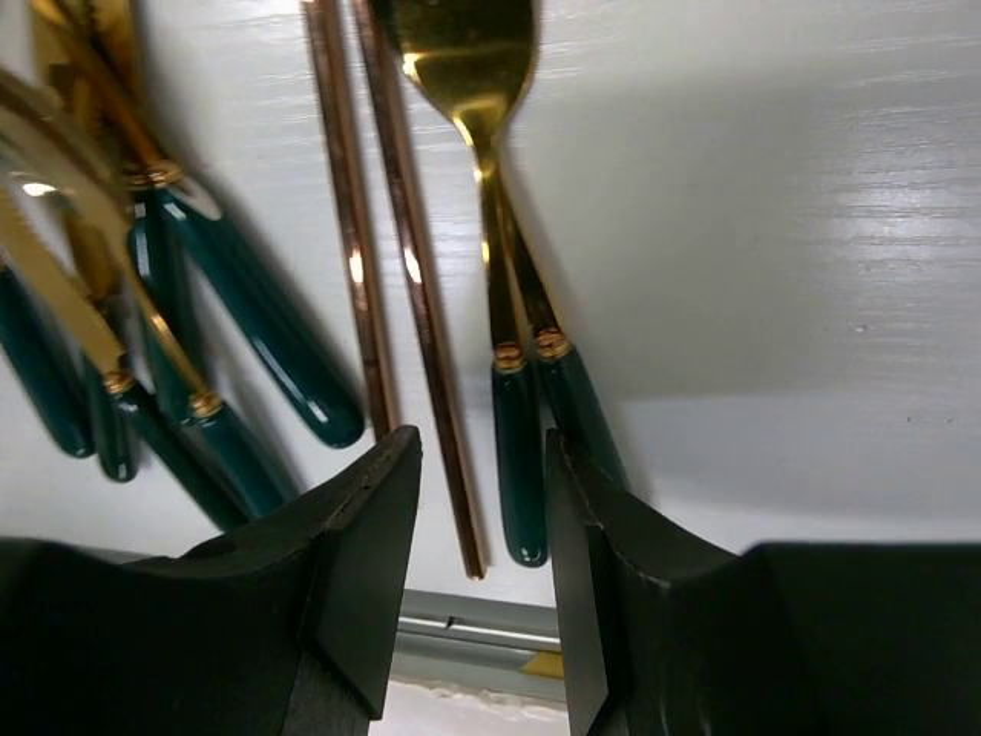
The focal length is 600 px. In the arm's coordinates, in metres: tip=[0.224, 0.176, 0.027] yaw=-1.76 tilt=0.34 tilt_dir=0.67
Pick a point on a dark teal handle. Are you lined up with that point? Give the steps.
Dark teal handle: pixel (515, 399)
Going straight down, the gripper lands at: (489, 420)
Error right in the image ≈ 0.008 m
Error up in the image ≈ 0.009 m
Image right, in the arm's axes = (cos(yaw), sin(yaw)) = (cos(-1.76), sin(-1.76)) = (-0.188, -0.982)
Image up, in the arm's axes = (-sin(yaw), cos(yaw)) = (0.982, -0.188)
Move = error right * image right + error up * image up = 0.008 * (-0.188, -0.982) + 0.009 * (0.982, -0.188) = (0.007, -0.010) m
Target = tip + move = (0.224, 0.176) + (0.007, -0.010) = (0.231, 0.166) m
Distance to move = sqrt(0.007^2 + (-0.010)^2) = 0.012 m
Lined up (within 0.02 m)? 0.012 < 0.02, so yes
